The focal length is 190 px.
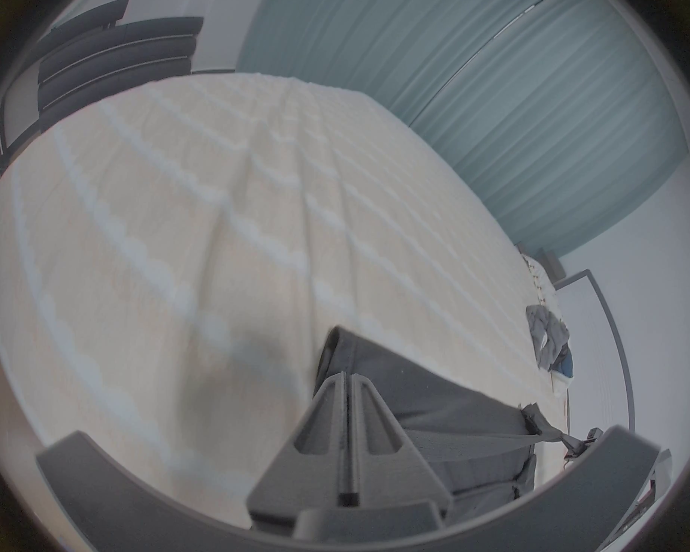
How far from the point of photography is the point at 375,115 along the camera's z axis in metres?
0.613

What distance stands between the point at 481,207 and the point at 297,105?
94.5cm

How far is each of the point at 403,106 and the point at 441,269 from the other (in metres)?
1.350

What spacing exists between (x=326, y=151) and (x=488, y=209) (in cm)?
148.4

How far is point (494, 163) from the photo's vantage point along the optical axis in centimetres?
99.8

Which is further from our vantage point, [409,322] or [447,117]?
[447,117]

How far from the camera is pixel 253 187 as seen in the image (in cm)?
16.7

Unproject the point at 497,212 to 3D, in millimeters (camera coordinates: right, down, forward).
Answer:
(1151, -488, 1193)

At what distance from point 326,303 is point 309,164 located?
18.5 centimetres

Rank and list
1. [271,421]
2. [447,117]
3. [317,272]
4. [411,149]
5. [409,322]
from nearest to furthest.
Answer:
[271,421]
[317,272]
[409,322]
[411,149]
[447,117]

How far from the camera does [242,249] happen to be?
136 mm

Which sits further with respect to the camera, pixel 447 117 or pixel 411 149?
pixel 447 117

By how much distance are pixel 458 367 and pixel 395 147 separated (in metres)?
0.549

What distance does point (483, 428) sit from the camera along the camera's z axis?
0.528 feet

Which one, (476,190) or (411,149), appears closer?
(411,149)

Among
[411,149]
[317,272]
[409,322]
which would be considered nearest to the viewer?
[317,272]

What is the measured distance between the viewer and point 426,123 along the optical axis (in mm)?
1027

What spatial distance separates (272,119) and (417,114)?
4.174ft

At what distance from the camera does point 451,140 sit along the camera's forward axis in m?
1.032

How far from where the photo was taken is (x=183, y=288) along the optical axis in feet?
0.329

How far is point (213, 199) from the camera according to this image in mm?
137

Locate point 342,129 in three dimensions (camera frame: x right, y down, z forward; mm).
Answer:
(-6, -308, 352)

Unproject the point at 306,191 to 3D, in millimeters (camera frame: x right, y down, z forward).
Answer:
(-41, -92, 199)
